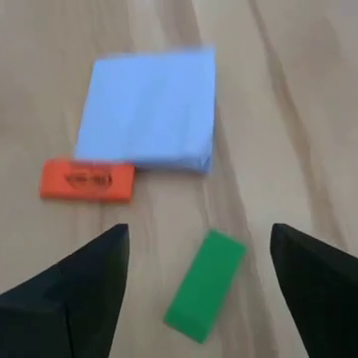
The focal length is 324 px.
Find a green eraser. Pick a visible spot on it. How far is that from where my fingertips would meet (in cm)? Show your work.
Where the fingertips would meet: at (200, 234), depth ≈ 10.9 cm
Green eraser: at (204, 284), depth ≈ 14.7 cm
Forward = object depth − fingertip depth = 14.7 − 10.9 = 3.8 cm
Right of the fingertips ≈ 0.6 cm
Down from the fingertips ≈ 2.9 cm
Distance = √(forward² + right² + down²) = √(3.8² + 0.6² + 2.9²) = 4.8 cm
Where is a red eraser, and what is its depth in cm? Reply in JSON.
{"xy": [88, 181], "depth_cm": 16.8}
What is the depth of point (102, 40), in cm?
21.6
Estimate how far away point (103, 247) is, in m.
0.085
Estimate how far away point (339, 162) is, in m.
0.180
